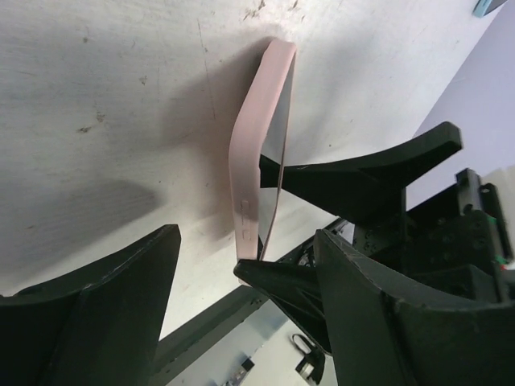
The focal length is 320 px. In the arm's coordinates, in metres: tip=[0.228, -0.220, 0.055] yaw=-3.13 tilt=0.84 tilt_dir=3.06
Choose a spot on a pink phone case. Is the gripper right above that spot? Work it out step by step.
Pink phone case: at (258, 108)
Spot straight below the gripper: (242, 230)
Error right in the picture ~ 0.021 m
Error up in the picture ~ 0.056 m
Picture right, in the arm's axes = (cos(yaw), sin(yaw)) = (cos(-3.13), sin(-3.13)) = (-1.000, -0.012)
Picture up, in the arm's axes = (-sin(yaw), cos(yaw)) = (0.012, -1.000)
Move = error right * picture right + error up * picture up = 0.021 * (-1.000, -0.012) + 0.056 * (0.012, -1.000) = (-0.020, -0.056) m
Goal = tip + move = (0.228, -0.220) + (-0.020, -0.056) = (0.208, -0.276) m
Length of the move = sqrt((-0.020)**2 + (-0.056)**2) = 0.059 m
Lined up (within 0.02 m)? 0.059 >= 0.02, so no
